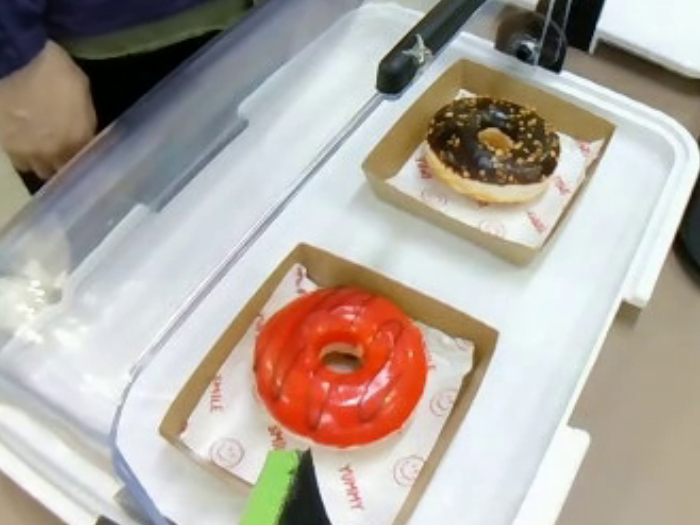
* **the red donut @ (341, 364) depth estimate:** 0.414 m
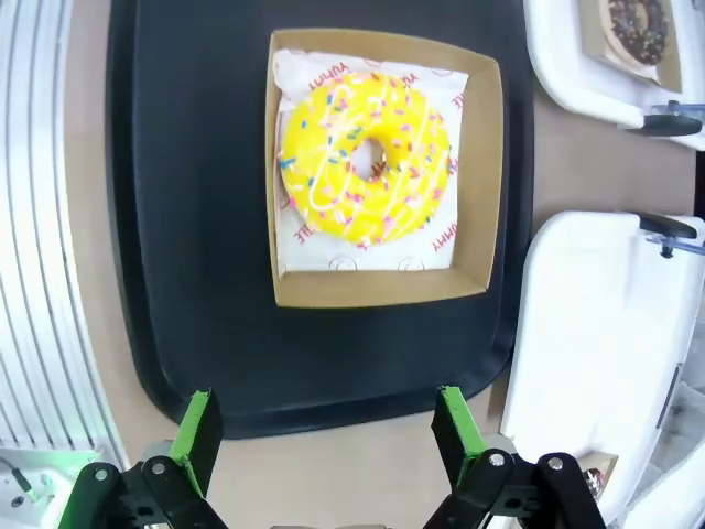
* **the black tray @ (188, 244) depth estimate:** 0.220 m
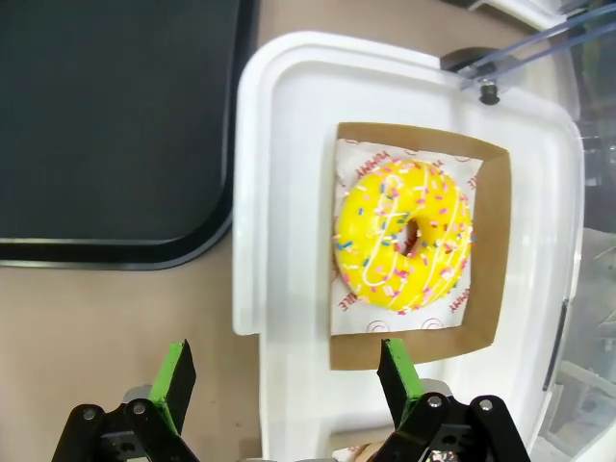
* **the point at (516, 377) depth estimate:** 0.278 m
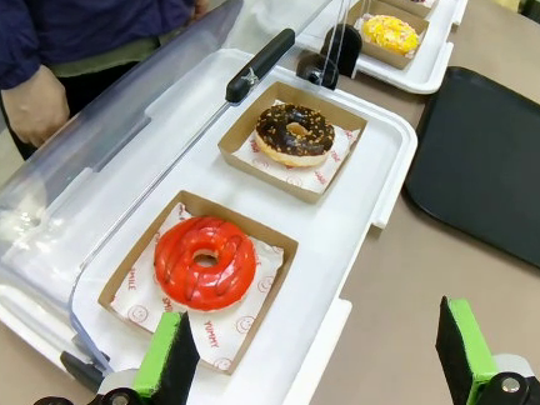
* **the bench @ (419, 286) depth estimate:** 0.449 m
